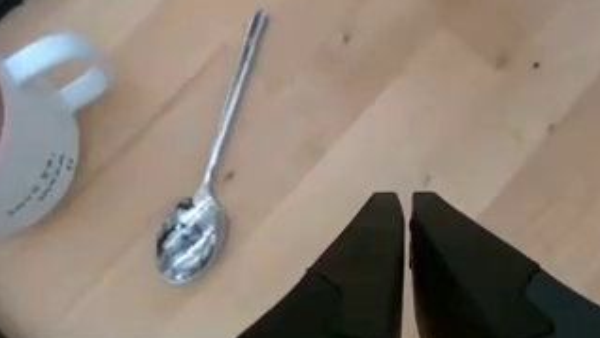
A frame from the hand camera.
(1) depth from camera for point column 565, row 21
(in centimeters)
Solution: about 37.6 cm
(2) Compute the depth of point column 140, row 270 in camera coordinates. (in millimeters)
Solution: about 365 mm
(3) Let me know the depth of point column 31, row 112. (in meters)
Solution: about 0.307 m
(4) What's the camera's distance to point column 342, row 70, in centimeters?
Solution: about 37.7 cm
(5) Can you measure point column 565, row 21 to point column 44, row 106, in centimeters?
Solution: about 31.3 cm
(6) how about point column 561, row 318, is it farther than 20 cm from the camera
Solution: no
